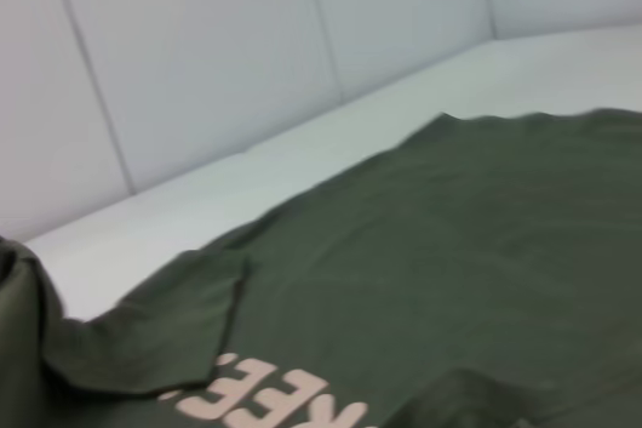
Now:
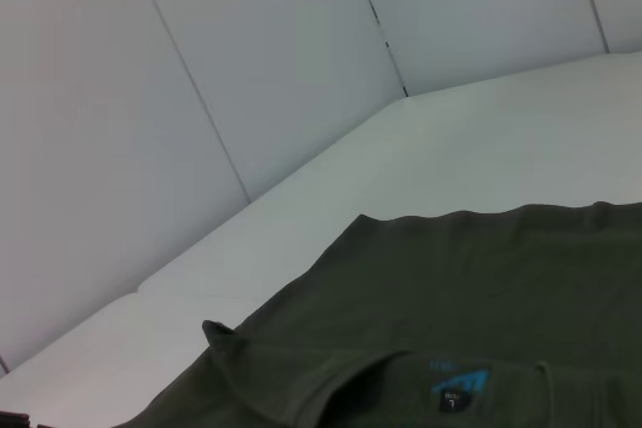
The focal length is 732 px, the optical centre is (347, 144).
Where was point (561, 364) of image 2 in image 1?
[611, 194]
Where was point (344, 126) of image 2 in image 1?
[434, 56]
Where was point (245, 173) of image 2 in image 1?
[343, 78]
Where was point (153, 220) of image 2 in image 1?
[263, 99]
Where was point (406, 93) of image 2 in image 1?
[496, 37]
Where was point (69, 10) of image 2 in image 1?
out of view
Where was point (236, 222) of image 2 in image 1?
[331, 115]
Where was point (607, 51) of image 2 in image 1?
out of view
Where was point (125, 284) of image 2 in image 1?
[233, 147]
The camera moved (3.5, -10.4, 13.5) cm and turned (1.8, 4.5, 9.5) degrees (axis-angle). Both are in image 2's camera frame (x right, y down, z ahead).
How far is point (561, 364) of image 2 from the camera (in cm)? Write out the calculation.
Match in image 1: (611, 194)
Lens distortion: small
With the camera's turn undone = (611, 194) rotated by (-1.8, -4.5, -9.5) degrees = (555, 177)
Parallax in y = 177 - 364 = -187 px
Pixels from centre = 177 - 144 = 33 px
Depth = (focal length · move down - pixels from centre · move ahead) / parallax = (732 · (-10.4) - 33 · 13.5) / (-187) = (-7612.8 - 445.5) / (-187) = -8058.3 / (-187) = 43.1 cm
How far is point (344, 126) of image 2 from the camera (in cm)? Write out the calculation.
Match in image 1: (434, 56)
Lens distortion: small
With the camera's turn undone = (434, 56) rotated by (-1.8, -4.5, -9.5) degrees = (363, 71)
Parallax in y = 71 - 126 = -55 px
Pixels from centre = 71 - 144 = -73 px
Depth = (focal length · move down - pixels from centre · move ahead) / parallax = (732 · (-10.4) - (-73) · 13.5) / (-55) = (-7612.8 - (-985.5)) / (-55) = -6627.3 / (-55) = 120.5 cm
